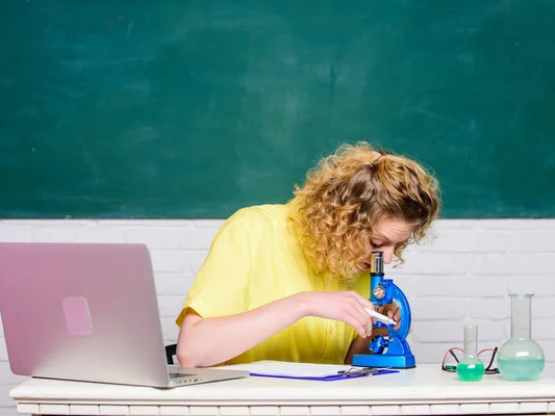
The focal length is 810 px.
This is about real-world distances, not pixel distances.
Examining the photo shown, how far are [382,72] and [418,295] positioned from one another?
0.81m

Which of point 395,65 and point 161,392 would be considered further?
point 395,65

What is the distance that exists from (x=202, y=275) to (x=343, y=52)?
125 cm

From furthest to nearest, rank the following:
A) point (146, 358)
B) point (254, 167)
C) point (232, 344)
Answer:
point (254, 167) > point (232, 344) > point (146, 358)

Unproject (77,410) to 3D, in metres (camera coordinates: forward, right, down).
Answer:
(1.47, -0.36, 0.37)

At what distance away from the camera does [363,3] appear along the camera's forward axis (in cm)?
290

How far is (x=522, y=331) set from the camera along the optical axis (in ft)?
5.28

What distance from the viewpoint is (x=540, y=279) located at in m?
2.92

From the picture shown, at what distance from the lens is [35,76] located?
2885mm

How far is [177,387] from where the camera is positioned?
146 cm

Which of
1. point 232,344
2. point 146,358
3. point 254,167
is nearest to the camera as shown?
point 146,358

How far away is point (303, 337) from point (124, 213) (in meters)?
1.00

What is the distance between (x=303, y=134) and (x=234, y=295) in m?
1.05

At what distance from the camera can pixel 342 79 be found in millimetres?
2899

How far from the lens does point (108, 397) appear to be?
1445mm

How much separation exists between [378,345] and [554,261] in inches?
50.7

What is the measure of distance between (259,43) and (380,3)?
1.50 feet

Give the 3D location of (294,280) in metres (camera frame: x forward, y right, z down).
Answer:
(2.14, 0.04, 0.19)

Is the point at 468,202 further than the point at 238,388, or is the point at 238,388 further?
the point at 468,202

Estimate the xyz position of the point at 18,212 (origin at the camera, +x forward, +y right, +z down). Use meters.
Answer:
(2.86, -0.91, 0.02)

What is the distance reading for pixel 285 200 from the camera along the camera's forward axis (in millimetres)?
2891

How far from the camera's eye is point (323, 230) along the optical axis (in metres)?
2.05
